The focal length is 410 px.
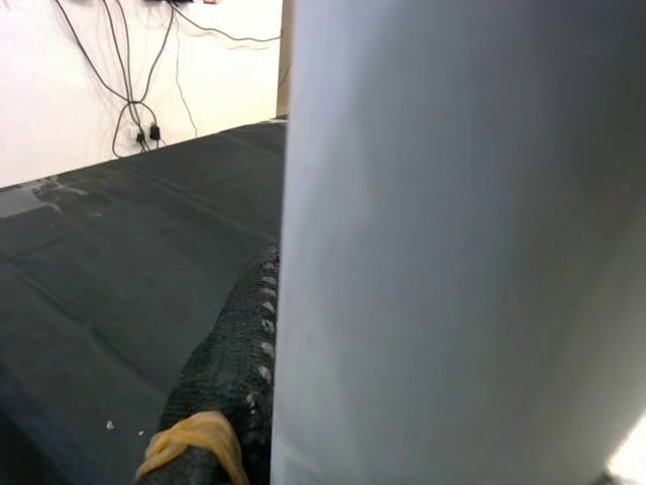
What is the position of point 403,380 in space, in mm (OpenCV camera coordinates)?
(12, 22, 64)

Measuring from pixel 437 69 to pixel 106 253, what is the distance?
380mm

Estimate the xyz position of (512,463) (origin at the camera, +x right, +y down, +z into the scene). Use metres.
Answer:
(0.031, 0.037, 0.067)

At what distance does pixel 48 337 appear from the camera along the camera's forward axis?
27.5 cm

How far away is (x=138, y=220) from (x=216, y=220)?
0.255ft

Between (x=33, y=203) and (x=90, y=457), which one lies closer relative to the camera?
(x=90, y=457)

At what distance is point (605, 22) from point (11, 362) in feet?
1.078

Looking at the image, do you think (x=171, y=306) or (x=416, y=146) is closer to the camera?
(x=416, y=146)

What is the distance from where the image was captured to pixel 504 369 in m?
0.060

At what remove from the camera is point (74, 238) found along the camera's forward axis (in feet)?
1.222

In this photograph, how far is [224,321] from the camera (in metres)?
0.072

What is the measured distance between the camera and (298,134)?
0.199ft

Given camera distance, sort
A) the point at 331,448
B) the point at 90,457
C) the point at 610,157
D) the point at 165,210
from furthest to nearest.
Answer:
the point at 165,210 → the point at 90,457 → the point at 331,448 → the point at 610,157

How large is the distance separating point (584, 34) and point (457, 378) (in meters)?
0.048

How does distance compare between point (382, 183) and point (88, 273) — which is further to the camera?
point (88, 273)

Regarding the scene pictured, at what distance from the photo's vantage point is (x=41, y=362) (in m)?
0.259

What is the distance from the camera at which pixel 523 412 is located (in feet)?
0.208

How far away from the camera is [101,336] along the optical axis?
0.284 metres

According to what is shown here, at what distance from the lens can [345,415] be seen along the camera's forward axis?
6.8 centimetres

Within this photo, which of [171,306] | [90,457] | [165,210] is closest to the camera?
[90,457]

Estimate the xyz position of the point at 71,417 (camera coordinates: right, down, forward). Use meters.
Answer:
(-0.147, 0.102, 0.232)

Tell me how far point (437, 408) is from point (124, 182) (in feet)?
1.632
